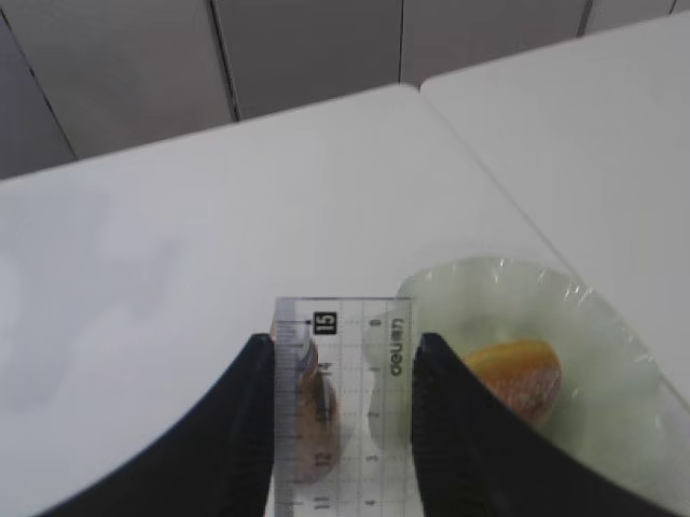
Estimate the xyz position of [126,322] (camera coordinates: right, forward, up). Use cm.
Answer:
(-21.2, 51.1, -8.1)

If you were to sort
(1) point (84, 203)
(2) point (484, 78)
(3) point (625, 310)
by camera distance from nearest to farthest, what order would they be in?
1. (3) point (625, 310)
2. (1) point (84, 203)
3. (2) point (484, 78)

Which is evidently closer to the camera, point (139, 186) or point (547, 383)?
point (547, 383)

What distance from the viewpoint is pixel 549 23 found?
1.24 meters

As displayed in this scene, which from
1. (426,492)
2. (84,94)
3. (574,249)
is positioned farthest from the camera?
(84,94)

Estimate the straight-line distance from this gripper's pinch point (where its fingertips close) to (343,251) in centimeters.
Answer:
43.8

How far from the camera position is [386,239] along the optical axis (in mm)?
567

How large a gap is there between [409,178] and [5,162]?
89.3cm

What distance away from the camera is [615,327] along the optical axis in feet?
1.39

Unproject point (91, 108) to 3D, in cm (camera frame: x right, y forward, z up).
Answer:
(-51.2, 106.6, 26.0)

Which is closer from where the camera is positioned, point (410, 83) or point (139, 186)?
point (139, 186)

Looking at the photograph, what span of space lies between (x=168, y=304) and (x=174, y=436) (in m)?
0.47

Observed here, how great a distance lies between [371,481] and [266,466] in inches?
1.23

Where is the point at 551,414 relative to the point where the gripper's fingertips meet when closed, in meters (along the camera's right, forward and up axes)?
(0.165, 0.306, -0.116)

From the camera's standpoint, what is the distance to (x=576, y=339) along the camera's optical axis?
17.49 inches

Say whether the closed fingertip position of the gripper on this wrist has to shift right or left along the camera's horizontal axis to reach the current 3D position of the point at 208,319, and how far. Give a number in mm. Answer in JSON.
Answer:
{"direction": "left", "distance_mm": 132}

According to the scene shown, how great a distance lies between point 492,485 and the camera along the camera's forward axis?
65 millimetres

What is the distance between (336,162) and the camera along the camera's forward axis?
66.2cm

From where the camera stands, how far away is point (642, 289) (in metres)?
0.51

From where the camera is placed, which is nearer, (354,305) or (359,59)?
(354,305)

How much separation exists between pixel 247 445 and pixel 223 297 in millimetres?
456

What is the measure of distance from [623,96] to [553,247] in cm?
30.9

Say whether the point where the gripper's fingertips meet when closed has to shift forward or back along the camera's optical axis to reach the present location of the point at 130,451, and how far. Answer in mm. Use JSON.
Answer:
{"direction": "forward", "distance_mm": 304}

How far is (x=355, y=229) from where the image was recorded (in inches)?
22.80

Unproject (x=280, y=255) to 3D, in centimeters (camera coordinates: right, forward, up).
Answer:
(-7.0, 55.9, -1.9)

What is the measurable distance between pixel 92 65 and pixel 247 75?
298 millimetres

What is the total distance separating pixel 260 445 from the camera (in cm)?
9.2
